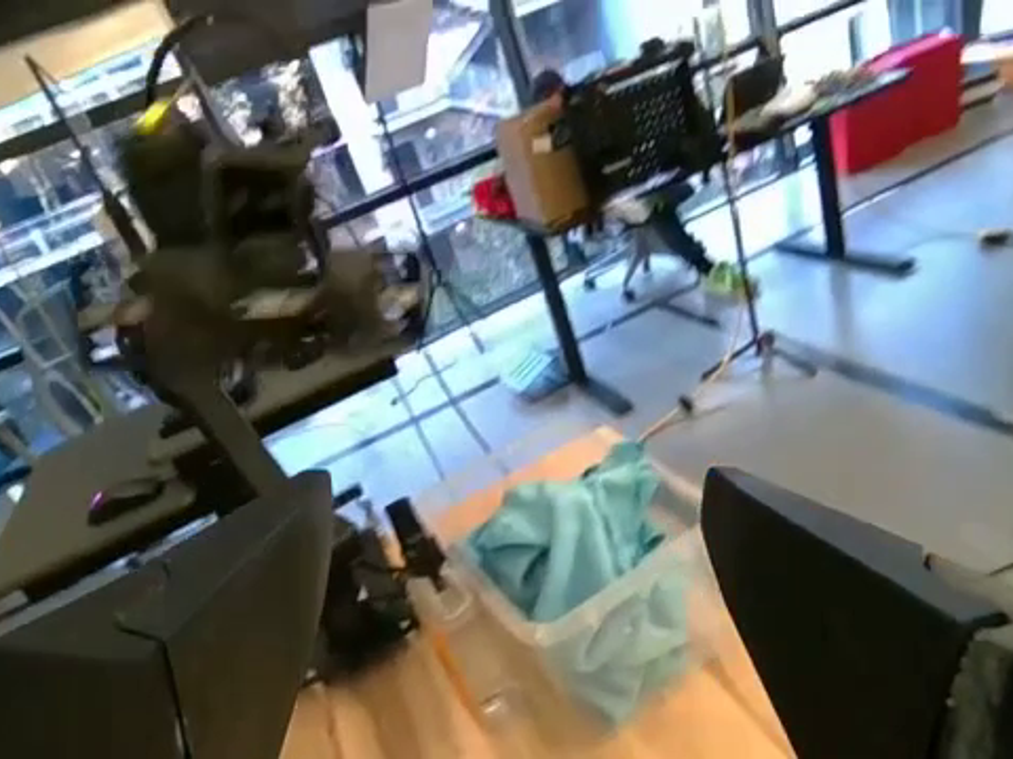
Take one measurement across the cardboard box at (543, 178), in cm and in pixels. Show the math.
True size: about 39.4 cm
Edges: (523, 113), (558, 226)
Size in the image = sqrt((558 - 523)^2 + (226 - 113)^2) = 118 px
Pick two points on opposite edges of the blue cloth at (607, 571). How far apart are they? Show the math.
True size: about 18.3 cm
Edges: (540, 483), (679, 666)
Size in the image = sqrt((679 - 540)^2 + (666 - 483)^2) = 230 px
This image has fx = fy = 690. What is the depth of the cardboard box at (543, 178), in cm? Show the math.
Distance from the camera = focal length * true size / size in the image = 690 * 39.4 / 118 = 230.4 cm
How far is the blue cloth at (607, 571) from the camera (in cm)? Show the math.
Distance from the camera = focal length * true size / size in the image = 690 * 18.3 / 230 = 54.9 cm
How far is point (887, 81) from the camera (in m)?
2.552
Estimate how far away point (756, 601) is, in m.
0.090
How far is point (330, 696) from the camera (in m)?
0.688
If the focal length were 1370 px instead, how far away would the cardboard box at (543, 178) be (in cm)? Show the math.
Distance from the camera = focal length * true size / size in the image = 1370 * 39.4 / 118 = 457.4 cm
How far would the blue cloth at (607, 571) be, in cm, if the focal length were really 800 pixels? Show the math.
Distance from the camera = focal length * true size / size in the image = 800 * 18.3 / 230 = 63.7 cm
